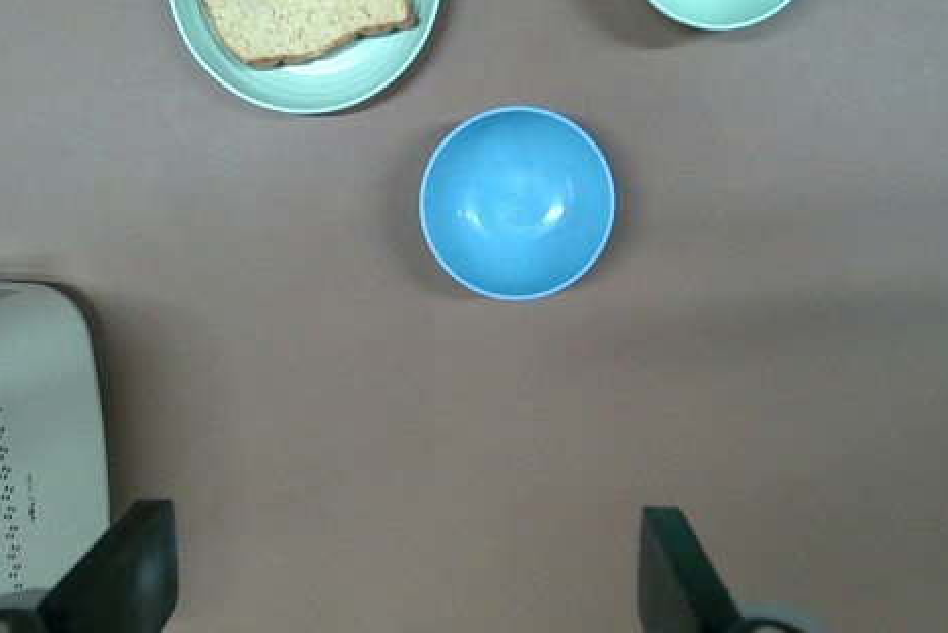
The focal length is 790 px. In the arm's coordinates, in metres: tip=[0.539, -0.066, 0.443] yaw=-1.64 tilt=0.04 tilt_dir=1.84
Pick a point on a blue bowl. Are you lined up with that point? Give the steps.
Blue bowl: pixel (517, 190)
Going straight down, the gripper lands at: (463, 282)
Gap right in the image ≈ 0.041 m
Gap up in the image ≈ 0.064 m
Image right, in the arm's axes = (cos(yaw), sin(yaw)) = (cos(-1.64), sin(-1.64)) = (-0.069, -0.998)
Image up, in the arm's axes = (-sin(yaw), cos(yaw)) = (0.998, -0.069)
Move = gap right * image right + gap up * image up = 0.041 * (-0.069, -0.998) + 0.064 * (0.998, -0.069) = (0.061, -0.045) m
Goal = tip + move = (0.539, -0.066) + (0.061, -0.045) = (0.600, -0.111) m
Distance to move = sqrt(0.061^2 + (-0.045)^2) = 0.076 m
Lined up (within 0.02 m)? 0.076 >= 0.02, so no
